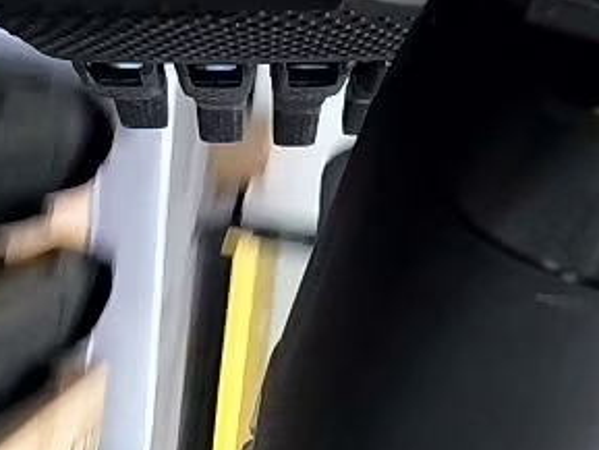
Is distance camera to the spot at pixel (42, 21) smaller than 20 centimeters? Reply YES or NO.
YES.
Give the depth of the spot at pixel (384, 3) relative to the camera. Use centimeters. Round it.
8 centimeters.
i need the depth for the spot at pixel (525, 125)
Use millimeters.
56 millimeters.
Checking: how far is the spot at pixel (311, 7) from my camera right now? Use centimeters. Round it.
7 centimeters.
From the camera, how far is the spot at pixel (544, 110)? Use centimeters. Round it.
6 centimeters.
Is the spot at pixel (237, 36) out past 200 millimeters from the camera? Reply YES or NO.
NO.
